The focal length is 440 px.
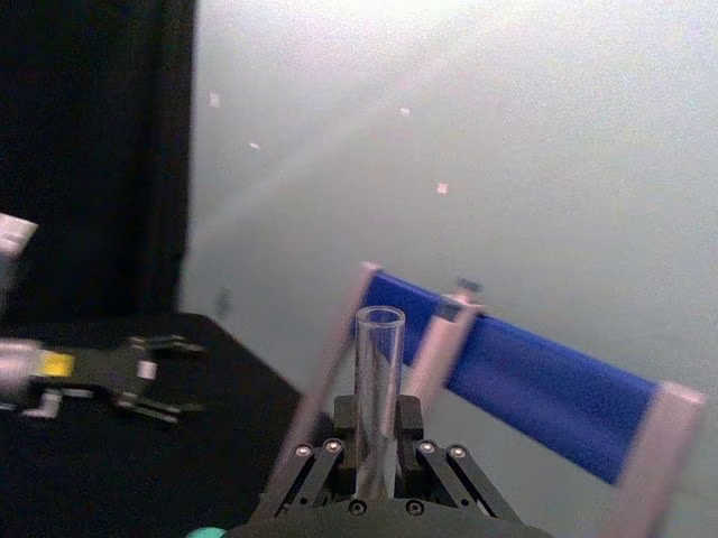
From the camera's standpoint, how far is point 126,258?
0.972 metres

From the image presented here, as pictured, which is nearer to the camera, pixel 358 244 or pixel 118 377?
pixel 118 377

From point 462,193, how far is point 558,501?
1.062ft

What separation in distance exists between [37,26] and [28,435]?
70.2 centimetres

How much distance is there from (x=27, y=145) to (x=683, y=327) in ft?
3.335

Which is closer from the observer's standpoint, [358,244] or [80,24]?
[358,244]

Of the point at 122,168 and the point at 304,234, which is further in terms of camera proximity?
the point at 122,168

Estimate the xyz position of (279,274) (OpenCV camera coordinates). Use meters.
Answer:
(-0.131, 0.008, 0.753)

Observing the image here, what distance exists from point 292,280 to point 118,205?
0.475 metres

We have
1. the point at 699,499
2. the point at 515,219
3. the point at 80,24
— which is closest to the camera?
the point at 699,499

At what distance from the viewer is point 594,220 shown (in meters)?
0.391

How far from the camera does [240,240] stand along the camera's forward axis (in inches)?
33.33

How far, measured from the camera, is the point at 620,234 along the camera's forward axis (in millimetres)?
375

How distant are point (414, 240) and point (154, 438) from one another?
402 millimetres

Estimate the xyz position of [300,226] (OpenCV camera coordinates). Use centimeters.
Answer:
(-9.1, -6.8, 70.9)

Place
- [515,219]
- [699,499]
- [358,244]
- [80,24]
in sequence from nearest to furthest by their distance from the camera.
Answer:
[699,499] → [515,219] → [358,244] → [80,24]

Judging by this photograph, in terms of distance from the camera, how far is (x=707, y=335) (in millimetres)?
334

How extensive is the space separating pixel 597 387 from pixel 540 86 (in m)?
0.287

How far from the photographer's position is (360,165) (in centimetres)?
60.3

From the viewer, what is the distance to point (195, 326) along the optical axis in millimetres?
884

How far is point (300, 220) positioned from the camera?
708 mm

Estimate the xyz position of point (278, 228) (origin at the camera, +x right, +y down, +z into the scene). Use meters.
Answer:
(-0.132, -0.070, 0.751)

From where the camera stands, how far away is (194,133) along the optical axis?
3.197 ft
